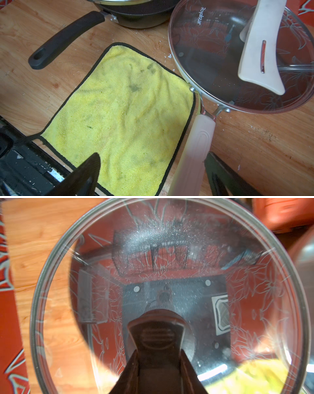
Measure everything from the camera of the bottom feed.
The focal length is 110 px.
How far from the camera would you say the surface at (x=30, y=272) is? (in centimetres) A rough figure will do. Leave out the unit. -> 28
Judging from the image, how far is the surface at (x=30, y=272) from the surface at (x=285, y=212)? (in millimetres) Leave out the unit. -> 541
